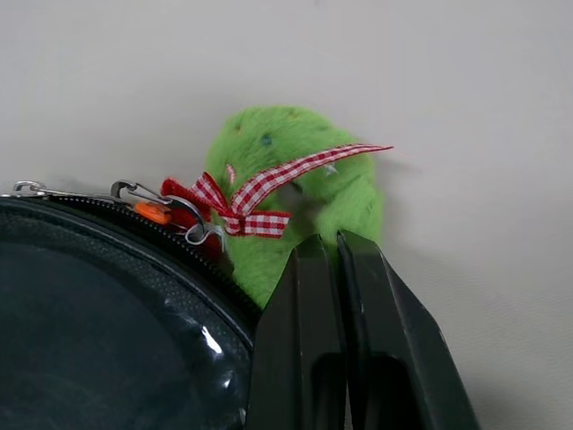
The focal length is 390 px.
point (201,320) distance from lens (cm) ... 9.5
range point (298,153) to point (201,320) (cm) ... 4.9
farthest of point (316,295) and point (298,153) ... point (298,153)
point (280,144) z-depth (cm) ... 10.3
point (110,230) z-depth (cm) ... 9.6
point (58,205) z-depth (cm) ... 10.1
real distance point (58,205) to point (280,144) (cm) ... 6.0
